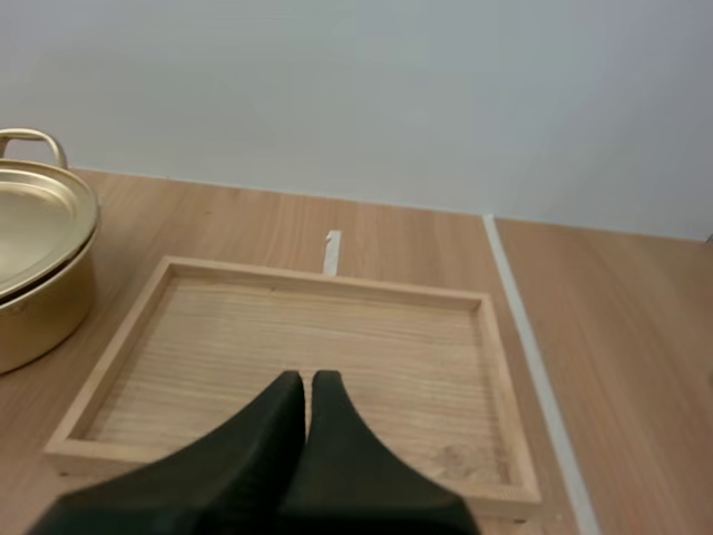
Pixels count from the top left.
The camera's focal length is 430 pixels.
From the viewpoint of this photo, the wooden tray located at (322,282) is 337 millimeters away.
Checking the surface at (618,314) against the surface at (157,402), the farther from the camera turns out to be the surface at (618,314).
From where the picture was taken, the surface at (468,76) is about 379 millimeters away.
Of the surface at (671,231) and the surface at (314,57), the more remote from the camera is the surface at (671,231).
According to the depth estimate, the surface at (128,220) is 402 millimeters from the camera.
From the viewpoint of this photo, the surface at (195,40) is 368 millimeters away.
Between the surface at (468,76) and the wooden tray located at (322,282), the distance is 224 millimeters.
